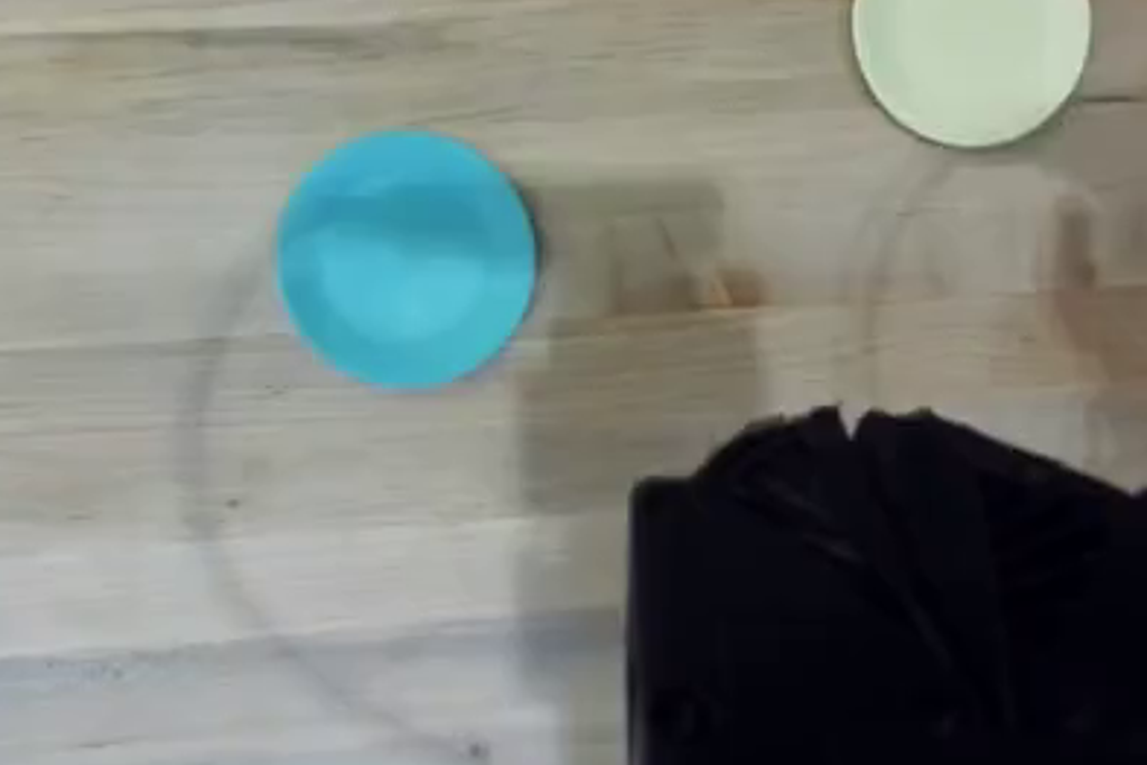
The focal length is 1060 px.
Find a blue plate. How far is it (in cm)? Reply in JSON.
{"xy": [404, 226], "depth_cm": 48.1}
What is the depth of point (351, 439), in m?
0.489
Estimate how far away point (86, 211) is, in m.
0.473
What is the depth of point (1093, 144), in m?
0.514
